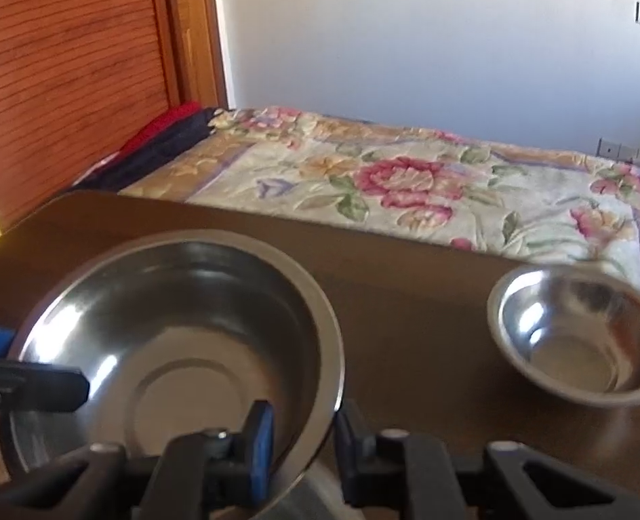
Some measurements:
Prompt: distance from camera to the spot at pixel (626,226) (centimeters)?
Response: The spot at pixel (626,226) sits about 94.6 cm away.

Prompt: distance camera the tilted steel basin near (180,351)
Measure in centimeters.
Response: It's about 17.3 cm away.

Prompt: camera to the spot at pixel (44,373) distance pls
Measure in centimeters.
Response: It's roughly 14.0 cm from the lens.

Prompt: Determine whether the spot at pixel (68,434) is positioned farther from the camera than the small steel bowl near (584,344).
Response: No.

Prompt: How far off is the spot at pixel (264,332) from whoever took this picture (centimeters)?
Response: 16.8 cm from the camera.

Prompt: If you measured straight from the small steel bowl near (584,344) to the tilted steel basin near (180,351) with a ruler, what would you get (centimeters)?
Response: Looks like 27.8 cm.

